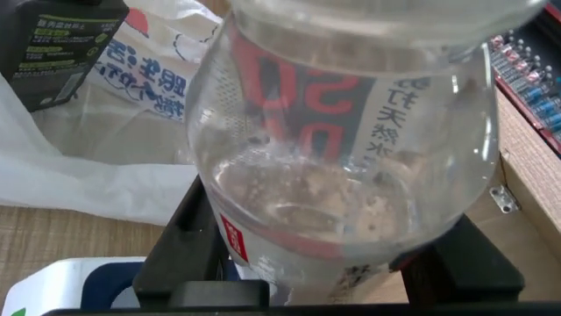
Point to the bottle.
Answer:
[351, 150]

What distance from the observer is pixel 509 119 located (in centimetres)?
21.1

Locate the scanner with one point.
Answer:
(60,283)

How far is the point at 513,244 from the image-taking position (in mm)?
231

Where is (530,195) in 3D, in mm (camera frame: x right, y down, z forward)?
(186, 29, 205)

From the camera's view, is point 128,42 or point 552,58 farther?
point 552,58

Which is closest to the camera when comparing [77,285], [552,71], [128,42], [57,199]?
[77,285]

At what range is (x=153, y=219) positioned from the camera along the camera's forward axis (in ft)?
0.609

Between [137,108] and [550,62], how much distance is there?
2.107 metres

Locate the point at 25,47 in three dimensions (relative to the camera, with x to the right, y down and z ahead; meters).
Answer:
(-0.130, -0.056, 0.146)

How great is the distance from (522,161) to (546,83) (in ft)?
6.163

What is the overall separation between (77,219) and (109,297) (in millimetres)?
83

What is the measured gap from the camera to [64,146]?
0.202m

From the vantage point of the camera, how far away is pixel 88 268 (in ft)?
0.407

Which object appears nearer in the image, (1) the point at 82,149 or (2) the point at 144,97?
(1) the point at 82,149

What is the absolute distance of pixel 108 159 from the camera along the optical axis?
0.217 meters

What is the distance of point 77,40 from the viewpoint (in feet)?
0.545

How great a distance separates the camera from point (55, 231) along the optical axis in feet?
0.557

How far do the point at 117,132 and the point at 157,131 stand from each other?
0.040m
